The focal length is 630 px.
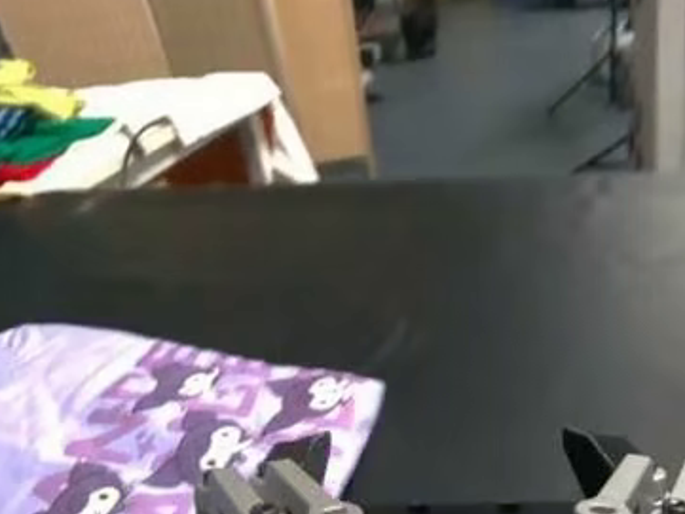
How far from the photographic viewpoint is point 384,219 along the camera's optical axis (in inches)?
22.34

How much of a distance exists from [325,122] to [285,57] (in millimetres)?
510

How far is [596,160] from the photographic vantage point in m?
2.359

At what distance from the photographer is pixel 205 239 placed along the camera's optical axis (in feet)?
1.990

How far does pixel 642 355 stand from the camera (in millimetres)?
337

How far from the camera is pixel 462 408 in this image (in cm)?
33.6

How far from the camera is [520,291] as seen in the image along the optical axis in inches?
16.57

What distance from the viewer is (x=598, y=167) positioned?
7.932ft

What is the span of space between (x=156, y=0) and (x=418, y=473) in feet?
7.930

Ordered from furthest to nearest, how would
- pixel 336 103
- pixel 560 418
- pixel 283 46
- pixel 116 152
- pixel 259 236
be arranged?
pixel 336 103 → pixel 283 46 → pixel 116 152 → pixel 259 236 → pixel 560 418

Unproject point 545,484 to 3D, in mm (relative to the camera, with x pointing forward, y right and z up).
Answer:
(277, 95, -107)

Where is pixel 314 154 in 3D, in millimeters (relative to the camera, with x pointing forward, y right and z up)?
(2819, -115, 447)

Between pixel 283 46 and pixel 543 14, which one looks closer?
pixel 283 46

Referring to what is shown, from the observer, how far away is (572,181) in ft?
1.804

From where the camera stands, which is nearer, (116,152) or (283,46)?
(116,152)

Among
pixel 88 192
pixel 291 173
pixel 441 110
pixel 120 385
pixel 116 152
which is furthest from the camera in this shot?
pixel 441 110

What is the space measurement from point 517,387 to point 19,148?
2.606 ft

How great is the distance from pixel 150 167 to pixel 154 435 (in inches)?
29.98

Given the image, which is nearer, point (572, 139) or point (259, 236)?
point (259, 236)

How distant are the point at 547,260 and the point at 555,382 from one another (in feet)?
0.438

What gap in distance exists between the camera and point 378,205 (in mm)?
594

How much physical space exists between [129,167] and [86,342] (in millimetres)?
583

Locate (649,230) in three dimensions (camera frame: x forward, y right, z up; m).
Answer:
(0.451, 0.234, 0.021)
